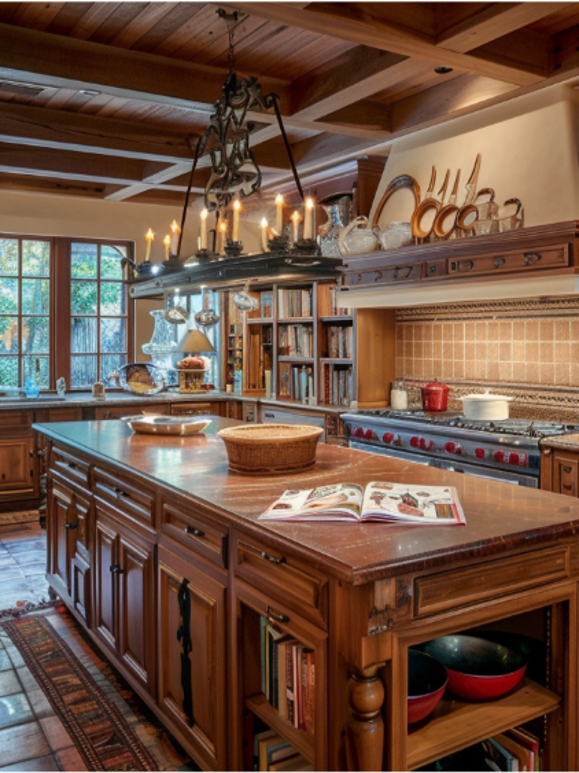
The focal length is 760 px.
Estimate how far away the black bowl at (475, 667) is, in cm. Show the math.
Edge pixels: (424, 648), (526, 669)
Physical size ~ 29.7 cm
Apparent size = sqrt((526 - 424)**2 + (669 - 648)**2) = 104 px
Depth = focal length * physical size / apparent size = 760 * 29.7 / 104 = 217.0 cm
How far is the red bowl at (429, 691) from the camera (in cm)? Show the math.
Edge pixels: (416, 648), (416, 723)
Physical size ~ 20.3 cm
Apparent size = 723 - 648 = 75 px
Depth = focal length * physical size / apparent size = 760 * 20.3 / 75 = 205.7 cm
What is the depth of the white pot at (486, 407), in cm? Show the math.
Edge pixels: (461, 397), (512, 400)
Physical size ~ 30.6 cm
Apparent size = sqrt((512 - 461)**2 + (400 - 397)**2) = 51 px
Depth = focal length * physical size / apparent size = 760 * 30.6 / 51 = 456.0 cm
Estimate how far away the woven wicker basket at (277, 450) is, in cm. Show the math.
Edge pixels: (217, 433), (323, 433)
Physical size ~ 38.9 cm
Apparent size = 323 - 217 = 106 px
Depth = focal length * physical size / apparent size = 760 * 38.9 / 106 = 278.9 cm
